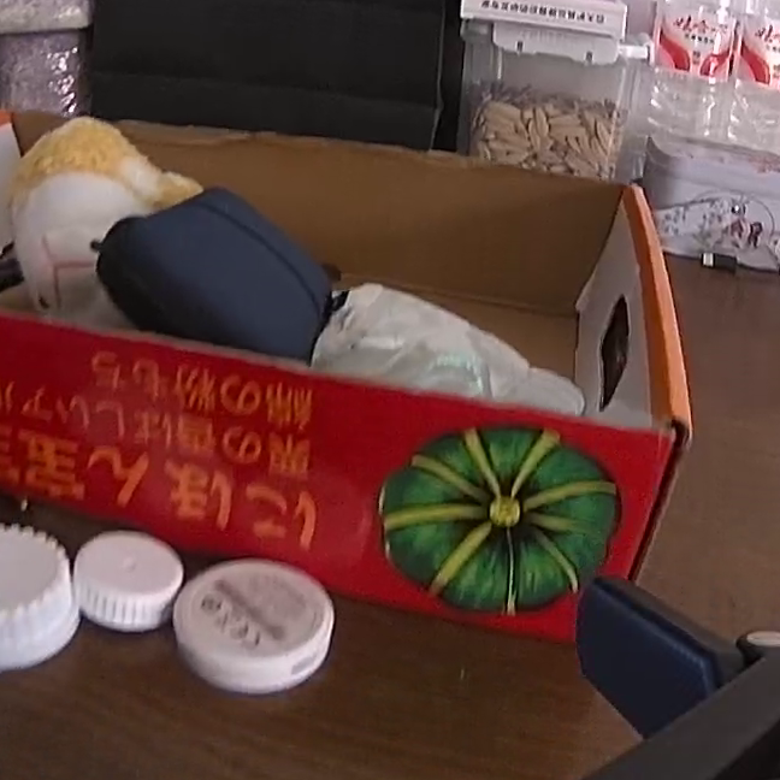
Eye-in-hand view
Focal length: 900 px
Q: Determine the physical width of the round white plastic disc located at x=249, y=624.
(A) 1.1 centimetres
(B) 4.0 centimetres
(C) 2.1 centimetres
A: (B) 4.0 centimetres
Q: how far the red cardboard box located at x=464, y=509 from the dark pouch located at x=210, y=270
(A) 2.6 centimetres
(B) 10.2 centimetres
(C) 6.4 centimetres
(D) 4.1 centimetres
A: (B) 10.2 centimetres
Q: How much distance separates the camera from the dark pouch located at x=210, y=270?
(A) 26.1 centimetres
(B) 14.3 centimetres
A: (A) 26.1 centimetres
